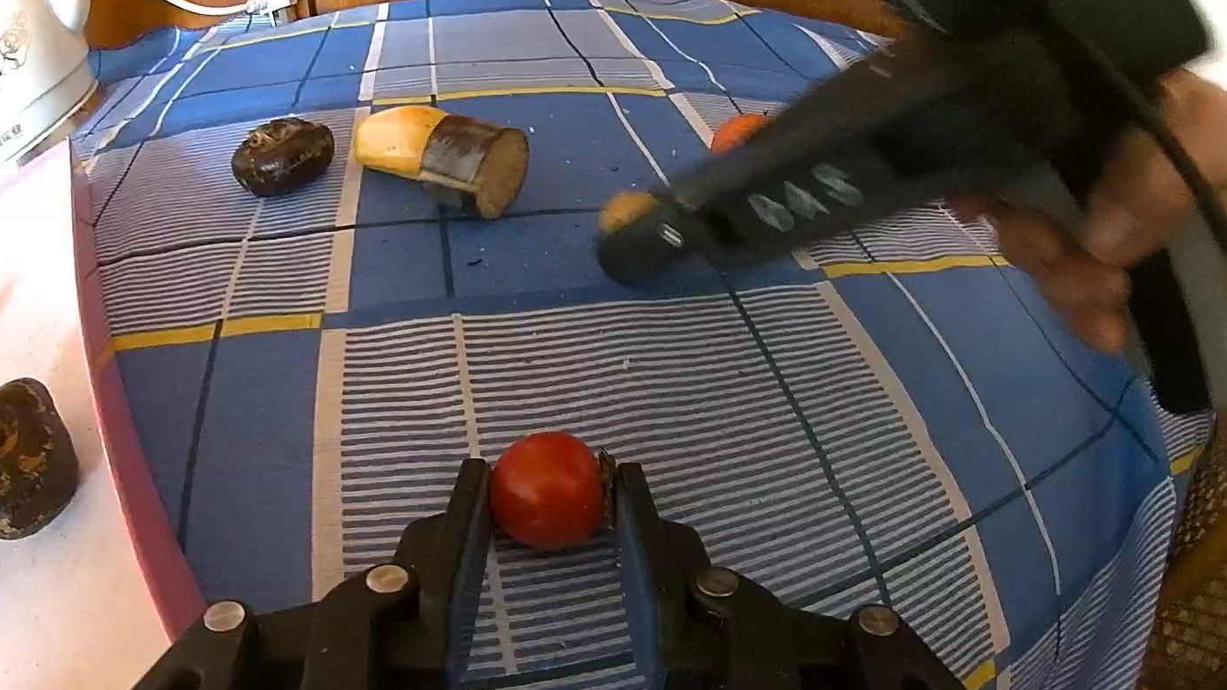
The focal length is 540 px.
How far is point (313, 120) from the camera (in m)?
0.245
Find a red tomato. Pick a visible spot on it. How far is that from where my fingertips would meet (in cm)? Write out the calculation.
Where the fingertips would meet: pixel (546, 477), depth ≈ 13.1 cm
Red tomato: pixel (547, 490), depth ≈ 10.7 cm
Ahead = object depth − fingertip depth = 10.7 − 13.1 = -2.4 cm
Right of the fingertips ≈ 0.0 cm
Down from the fingertips ≈ -0.4 cm
Total distance = √(ahead² + right² + down²) = √((-2.4)² + 0.0² + (-0.4)²) = 2.4 cm
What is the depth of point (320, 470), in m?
0.126
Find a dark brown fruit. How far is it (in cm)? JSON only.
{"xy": [283, 156], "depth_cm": 18.9}
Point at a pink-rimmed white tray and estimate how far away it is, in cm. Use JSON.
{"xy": [112, 391], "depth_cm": 11.7}
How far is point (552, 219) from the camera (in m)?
0.201
